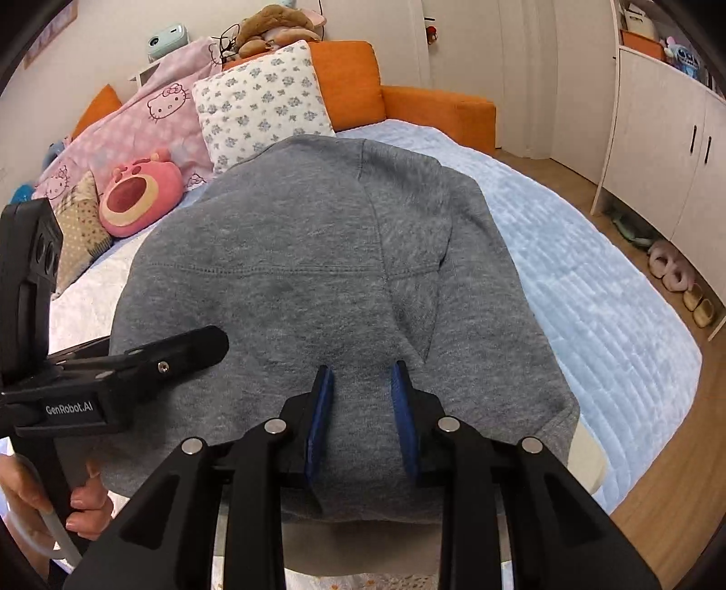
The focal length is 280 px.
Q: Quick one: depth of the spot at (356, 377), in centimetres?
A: The depth is 11.1cm.
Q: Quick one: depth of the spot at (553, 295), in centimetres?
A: The depth is 24.4cm.
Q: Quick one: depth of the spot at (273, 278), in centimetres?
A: The depth is 12.8cm.
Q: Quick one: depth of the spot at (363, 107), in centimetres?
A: The depth is 80.1cm.
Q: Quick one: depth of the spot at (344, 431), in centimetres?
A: The depth is 9.2cm.
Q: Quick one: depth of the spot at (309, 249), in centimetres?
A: The depth is 13.6cm.
